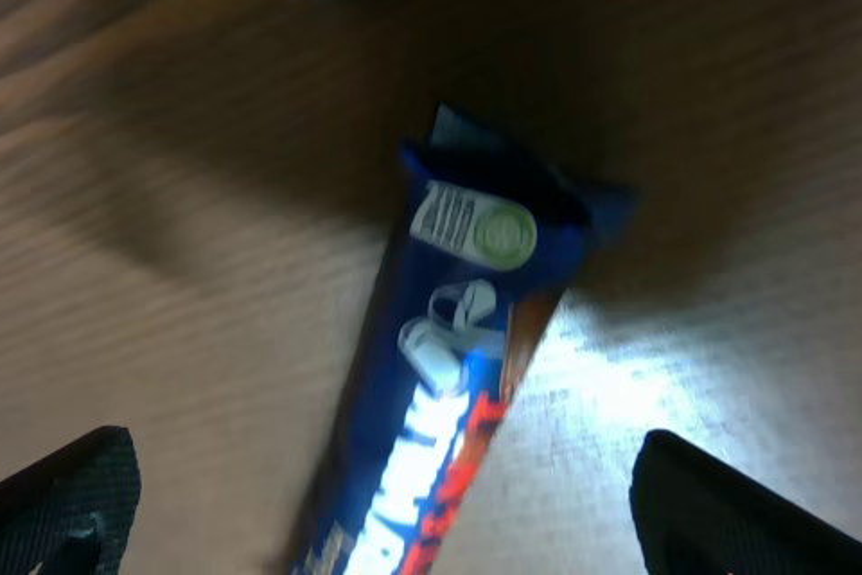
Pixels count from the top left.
lateral delta fingertips to the blue packet at (505,225)
Answer:
2.0 cm right, approximately.
How far forward, along the gripper's axis, is the blue packet at (505,225) from the tips of the jaws?
Answer:
Roughly 1.2 cm ahead of the tips.
